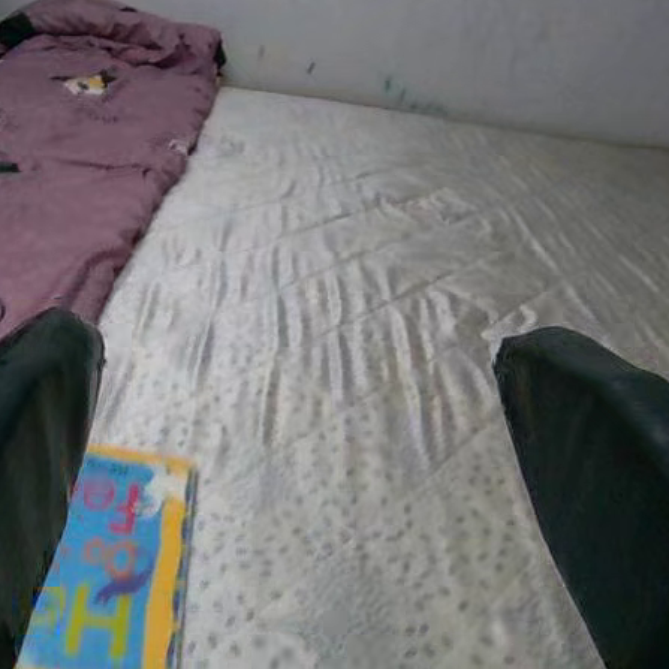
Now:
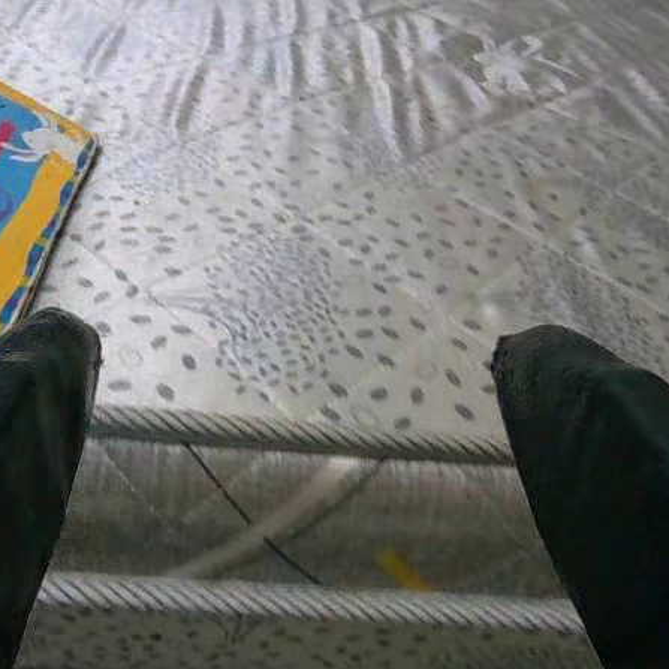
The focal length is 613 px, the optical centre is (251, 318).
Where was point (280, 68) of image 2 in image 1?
[333, 367]
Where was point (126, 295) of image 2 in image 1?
[246, 620]
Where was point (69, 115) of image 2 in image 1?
[186, 433]
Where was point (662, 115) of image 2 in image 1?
hidden
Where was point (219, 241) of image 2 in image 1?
[304, 564]
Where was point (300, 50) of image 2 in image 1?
[346, 344]
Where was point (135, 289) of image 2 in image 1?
[251, 615]
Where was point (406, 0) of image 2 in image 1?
[425, 272]
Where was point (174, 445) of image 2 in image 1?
out of view
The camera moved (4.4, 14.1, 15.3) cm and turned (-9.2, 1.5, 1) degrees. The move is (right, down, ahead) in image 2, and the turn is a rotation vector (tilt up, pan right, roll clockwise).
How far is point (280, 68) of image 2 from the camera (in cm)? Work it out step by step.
In image 1: (333, 367)
Lens distortion: small
Without the rotation = (333, 367) rotated by (9.2, -1.5, -1) degrees = (317, 267)
Parallax in y = 267 - 68 = 199 px
Pixels from centre = 267 - 318 = -51 px
Depth = (focal length * move down - pixels from centre * move ahead) / parallax = (613 * 14.1 - (-51) * 15.3) / 199 = (8643.3 - (-780.3)) / 199 = 9423.6 / 199 = 47.4 cm
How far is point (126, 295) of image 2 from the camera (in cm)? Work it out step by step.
In image 1: (246, 620)
Lens distortion: small
Without the rotation = (246, 620) rotated by (9.2, -1.5, -1) degrees = (235, 506)
Parallax in y = 506 - 295 = 211 px
Pixels from centre = 506 - 318 = 188 px
Depth = (focal length * move down - pixels from centre * move ahead) / parallax = (613 * 14.1 - 188 * 15.3) / 211 = (8643.3 - 2876.4) / 211 = 5766.9 / 211 = 27.3 cm
